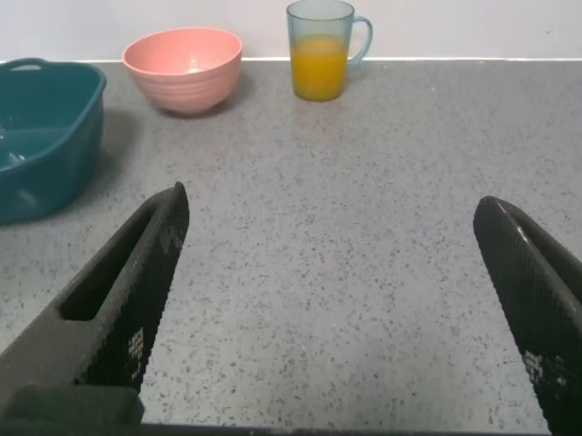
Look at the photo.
Prompt: What depth would a depth sensor at the camera report for the surface at (366,23)? In cm, please. Leave out the unit.
Response: 55.8

Prompt: Find the distance between the surface at (408,41) and the camera. In cm, please. Leave out the unit.
Response: 61.9

Prompt: From where the camera is, is the surface at (90,225) the more distant one compared to the surface at (129,161)? Write 1 for yes and 0 for no.
Response: 0

Prompt: What depth would a depth sensor at the camera report for the surface at (18,108)? In cm, please. Leave out the unit.
Response: 46.8

Prompt: distance from camera to the surface at (303,41)? In cm, please. Leave out the unit.
Response: 48.6

Prompt: Compute the depth of the surface at (302,145) in camera coordinates. In cm, please. Leave out the unit.
Response: 46.5

